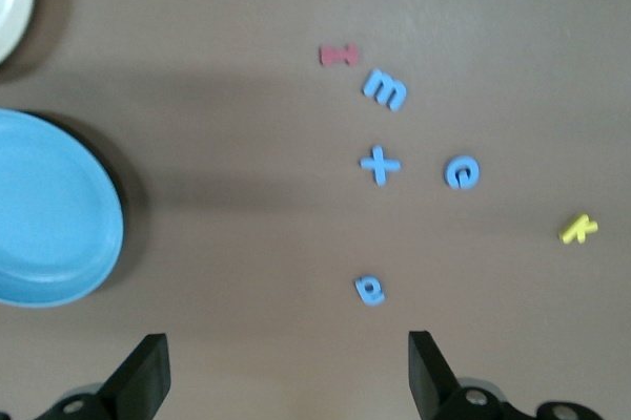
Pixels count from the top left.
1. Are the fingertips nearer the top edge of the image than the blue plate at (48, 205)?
No.
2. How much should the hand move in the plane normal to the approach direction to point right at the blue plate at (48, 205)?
Move the gripper 25.0 cm left and 1.8 cm up.
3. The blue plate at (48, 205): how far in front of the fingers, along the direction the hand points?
Around 23.8 cm to go.
